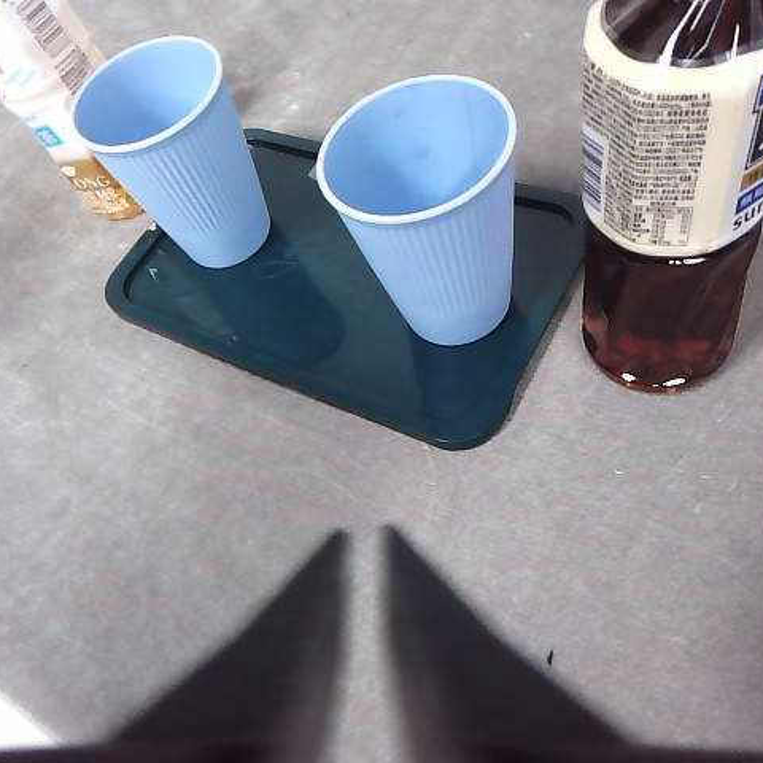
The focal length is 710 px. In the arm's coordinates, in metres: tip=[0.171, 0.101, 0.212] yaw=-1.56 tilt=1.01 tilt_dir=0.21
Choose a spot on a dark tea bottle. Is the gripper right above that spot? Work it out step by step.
Dark tea bottle: pixel (677, 174)
Where the gripper would land: (513, 736)
Gap right in the picture ≈ 0.079 m
Gap up in the picture ≈ 0.122 m
Picture right, in the arm's axes = (cos(yaw), sin(yaw)) = (cos(-1.56), sin(-1.56)) = (0.011, -1.000)
Picture up, in the arm's axes = (-sin(yaw), cos(yaw)) = (1.000, 0.011)
Move = gap right × picture right + gap up × picture up = 0.079 × (0.011, -1.000) + 0.122 × (1.000, 0.011) = (0.123, -0.078) m
New position = tip + move = (0.171, 0.101) + (0.123, -0.078) = (0.294, 0.023) m
Distance to move = √(0.123² + (-0.078)²) = 0.146 m
Lined up (within 0.02 m)? 0.146 ≥ 0.02, so no
